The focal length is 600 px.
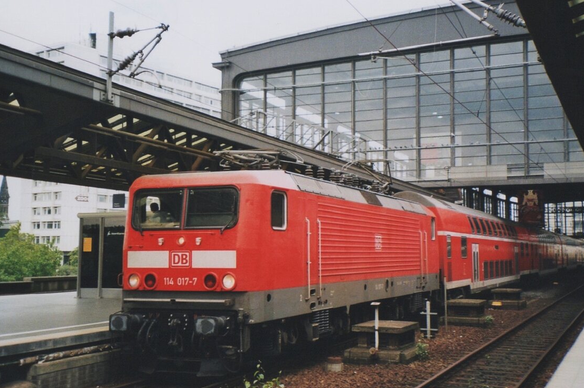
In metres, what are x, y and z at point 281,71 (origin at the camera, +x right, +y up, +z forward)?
(-0.70, 7.93, 38.69)

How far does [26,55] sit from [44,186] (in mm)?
73850

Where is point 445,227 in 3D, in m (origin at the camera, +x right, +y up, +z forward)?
(4.80, -1.05, 18.61)

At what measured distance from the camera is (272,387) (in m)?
8.77

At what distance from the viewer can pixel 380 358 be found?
1133 centimetres

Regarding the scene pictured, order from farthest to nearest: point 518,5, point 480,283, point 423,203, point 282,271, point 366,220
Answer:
1. point 480,283
2. point 423,203
3. point 366,220
4. point 282,271
5. point 518,5

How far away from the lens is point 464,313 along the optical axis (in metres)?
17.1

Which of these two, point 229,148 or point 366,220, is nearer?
point 366,220

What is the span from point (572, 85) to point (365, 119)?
24.5m

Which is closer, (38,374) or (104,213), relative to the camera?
(38,374)

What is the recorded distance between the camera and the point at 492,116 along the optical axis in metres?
32.6

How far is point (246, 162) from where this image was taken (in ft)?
36.1

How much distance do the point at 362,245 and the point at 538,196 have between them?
23648mm

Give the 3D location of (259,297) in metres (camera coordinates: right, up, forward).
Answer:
(-0.49, -1.57, 9.05)

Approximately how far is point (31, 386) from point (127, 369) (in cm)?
207

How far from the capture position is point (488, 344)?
13089 millimetres

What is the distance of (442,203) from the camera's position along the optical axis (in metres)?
19.4

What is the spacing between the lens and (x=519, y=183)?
30.6 m

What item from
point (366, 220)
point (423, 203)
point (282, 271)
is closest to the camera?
point (282, 271)

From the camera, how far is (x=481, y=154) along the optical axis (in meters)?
32.4

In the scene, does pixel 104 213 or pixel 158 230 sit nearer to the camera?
pixel 158 230

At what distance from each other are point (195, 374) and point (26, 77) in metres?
5.39

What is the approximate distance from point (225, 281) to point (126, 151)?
6.11 m
